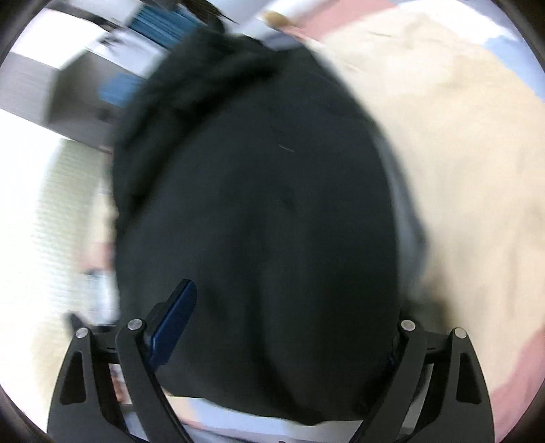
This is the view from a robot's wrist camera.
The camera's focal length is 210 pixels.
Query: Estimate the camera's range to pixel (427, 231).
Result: 4.3 inches
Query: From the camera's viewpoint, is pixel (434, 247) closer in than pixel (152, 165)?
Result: yes
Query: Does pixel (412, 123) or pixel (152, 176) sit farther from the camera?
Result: pixel (152, 176)
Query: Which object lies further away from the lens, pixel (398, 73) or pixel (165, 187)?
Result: pixel (165, 187)
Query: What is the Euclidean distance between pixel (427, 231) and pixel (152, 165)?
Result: 13.9 inches
